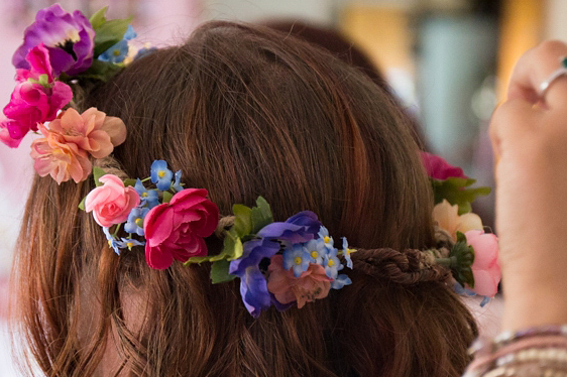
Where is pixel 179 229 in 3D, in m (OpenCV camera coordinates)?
(-0.07, 0.03, 0.63)

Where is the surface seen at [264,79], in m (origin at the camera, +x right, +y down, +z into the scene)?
(-0.01, -0.08, 0.71)

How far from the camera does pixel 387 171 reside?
70 centimetres

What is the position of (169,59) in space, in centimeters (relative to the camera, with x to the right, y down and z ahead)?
(-8, -10, 74)

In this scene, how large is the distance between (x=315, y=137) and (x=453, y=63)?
27.8 feet

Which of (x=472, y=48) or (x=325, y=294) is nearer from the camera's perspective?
(x=325, y=294)

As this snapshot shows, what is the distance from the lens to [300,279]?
64 cm

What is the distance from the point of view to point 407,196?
71 centimetres

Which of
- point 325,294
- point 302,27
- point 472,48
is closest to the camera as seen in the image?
point 325,294

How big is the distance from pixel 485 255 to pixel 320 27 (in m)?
0.96

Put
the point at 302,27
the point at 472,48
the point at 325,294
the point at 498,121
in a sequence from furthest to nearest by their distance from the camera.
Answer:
1. the point at 472,48
2. the point at 302,27
3. the point at 325,294
4. the point at 498,121

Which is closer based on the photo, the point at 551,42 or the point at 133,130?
the point at 551,42

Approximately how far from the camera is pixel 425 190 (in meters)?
0.74

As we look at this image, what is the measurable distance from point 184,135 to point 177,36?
205mm

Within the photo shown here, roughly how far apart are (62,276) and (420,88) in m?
8.95

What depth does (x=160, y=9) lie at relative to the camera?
1959 mm

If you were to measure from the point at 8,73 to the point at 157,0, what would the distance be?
34 cm

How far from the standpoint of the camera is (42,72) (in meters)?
0.73

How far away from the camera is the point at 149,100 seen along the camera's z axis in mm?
713

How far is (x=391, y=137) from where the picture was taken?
72 cm

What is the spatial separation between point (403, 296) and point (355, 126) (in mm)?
125

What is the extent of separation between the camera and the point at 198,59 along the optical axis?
72 centimetres

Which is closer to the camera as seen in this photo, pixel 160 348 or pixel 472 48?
pixel 160 348
